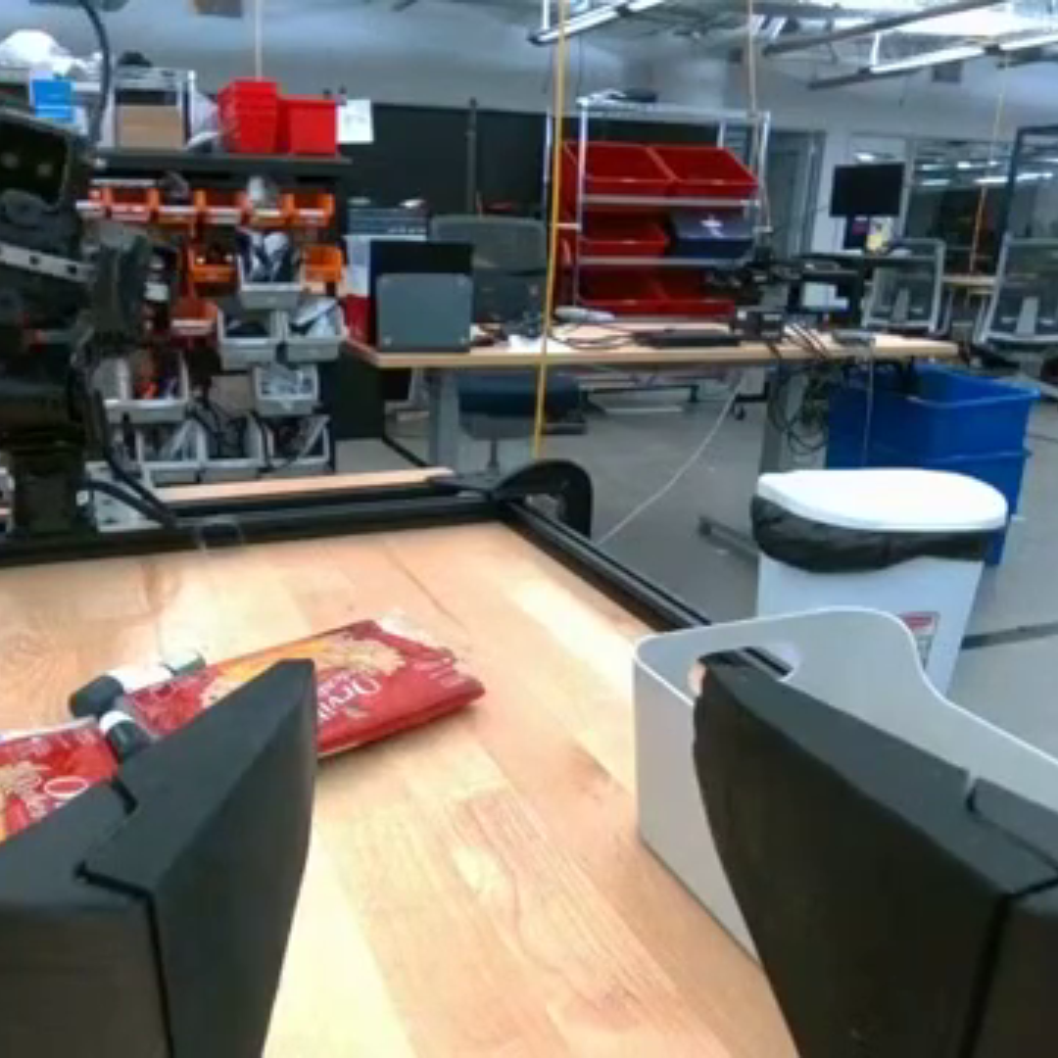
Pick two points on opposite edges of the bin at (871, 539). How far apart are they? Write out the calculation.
Physical span ≈ 41.3 cm
Edge pixels: (753, 517), (973, 590)
Span in pixels = sqrt((973 - 753)^2 + (590 - 517)^2) = 232 px
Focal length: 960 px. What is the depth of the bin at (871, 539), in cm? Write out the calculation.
Depth = focal length * physical span / span in pixels = 960 * 41.3 / 232 = 170.9 cm
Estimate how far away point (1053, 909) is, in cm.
5.7
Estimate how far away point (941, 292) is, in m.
4.95
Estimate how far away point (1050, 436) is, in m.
4.63
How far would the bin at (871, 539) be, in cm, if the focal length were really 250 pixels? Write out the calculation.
Depth = focal length * physical span / span in pixels = 250 * 41.3 / 232 = 44.5 cm
